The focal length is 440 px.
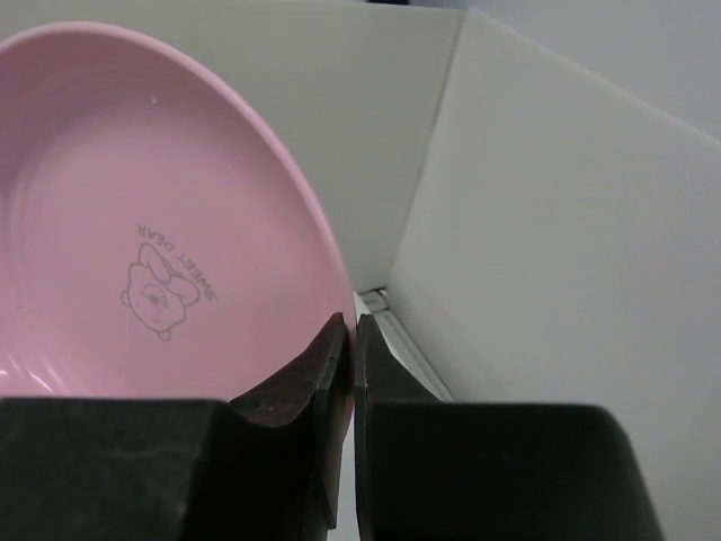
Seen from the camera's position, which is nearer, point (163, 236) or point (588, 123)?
point (163, 236)

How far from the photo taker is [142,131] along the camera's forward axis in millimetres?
168

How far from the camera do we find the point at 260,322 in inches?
6.74

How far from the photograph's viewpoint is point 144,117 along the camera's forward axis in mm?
165

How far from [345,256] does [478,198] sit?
288mm

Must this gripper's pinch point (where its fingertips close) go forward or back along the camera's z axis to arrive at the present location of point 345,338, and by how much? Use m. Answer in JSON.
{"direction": "back", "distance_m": 0.031}

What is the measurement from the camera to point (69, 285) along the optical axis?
7.77 inches

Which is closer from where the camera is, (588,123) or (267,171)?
(267,171)

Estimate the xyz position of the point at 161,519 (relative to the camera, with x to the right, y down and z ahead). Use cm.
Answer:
(-1.4, 1.6, 2.8)

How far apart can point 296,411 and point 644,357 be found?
55.6 cm

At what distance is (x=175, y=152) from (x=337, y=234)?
64.3 cm

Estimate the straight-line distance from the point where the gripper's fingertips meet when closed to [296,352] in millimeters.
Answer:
33

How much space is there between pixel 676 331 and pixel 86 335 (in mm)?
536

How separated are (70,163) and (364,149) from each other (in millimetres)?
556

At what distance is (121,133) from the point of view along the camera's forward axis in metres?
0.171

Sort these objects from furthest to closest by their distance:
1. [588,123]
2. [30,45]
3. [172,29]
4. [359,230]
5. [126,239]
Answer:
[359,230]
[588,123]
[172,29]
[126,239]
[30,45]

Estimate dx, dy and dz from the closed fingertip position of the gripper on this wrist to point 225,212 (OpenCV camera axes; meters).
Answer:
(-0.048, -0.039, 0.015)

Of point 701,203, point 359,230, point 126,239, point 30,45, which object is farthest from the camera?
point 359,230

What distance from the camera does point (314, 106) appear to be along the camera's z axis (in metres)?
0.611

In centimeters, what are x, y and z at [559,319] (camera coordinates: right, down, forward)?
(25.8, 7.1, 60.3)

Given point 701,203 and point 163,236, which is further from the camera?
point 701,203

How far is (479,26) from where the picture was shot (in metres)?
0.619

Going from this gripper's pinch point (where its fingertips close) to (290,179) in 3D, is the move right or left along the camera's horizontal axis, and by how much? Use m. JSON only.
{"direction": "left", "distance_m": 0.021}

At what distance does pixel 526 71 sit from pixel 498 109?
2.55 inches

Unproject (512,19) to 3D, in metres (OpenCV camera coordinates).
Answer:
(0.185, -0.323, 0.571)

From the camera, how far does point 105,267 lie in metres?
0.189

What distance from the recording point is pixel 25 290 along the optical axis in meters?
0.202
